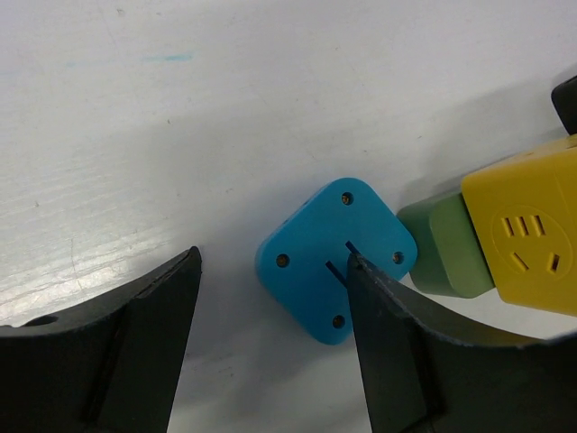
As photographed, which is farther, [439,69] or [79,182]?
[439,69]

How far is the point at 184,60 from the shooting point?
16.0cm

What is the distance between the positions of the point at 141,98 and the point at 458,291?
0.16 meters

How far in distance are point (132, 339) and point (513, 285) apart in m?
0.14

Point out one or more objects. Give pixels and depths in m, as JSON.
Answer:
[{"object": "blue adapter", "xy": [329, 262], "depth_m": 0.151}]

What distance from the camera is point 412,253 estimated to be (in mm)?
159

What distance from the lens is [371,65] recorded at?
182 millimetres

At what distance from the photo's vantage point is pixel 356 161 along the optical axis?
6.91 inches

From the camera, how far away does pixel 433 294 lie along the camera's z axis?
172 mm

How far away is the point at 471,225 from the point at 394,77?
8.7 centimetres

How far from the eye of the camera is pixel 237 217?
6.28 inches

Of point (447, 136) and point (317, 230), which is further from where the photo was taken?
point (447, 136)

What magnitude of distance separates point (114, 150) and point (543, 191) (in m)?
0.16

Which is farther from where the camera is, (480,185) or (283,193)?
(283,193)

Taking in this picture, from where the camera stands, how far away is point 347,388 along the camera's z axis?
6.48 inches

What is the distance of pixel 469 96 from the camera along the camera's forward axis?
194 millimetres

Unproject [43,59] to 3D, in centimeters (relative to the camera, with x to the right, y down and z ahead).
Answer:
(-10.2, -6.7, 14.7)

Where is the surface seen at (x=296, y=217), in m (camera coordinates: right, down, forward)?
(0.004, 0.000, 0.149)
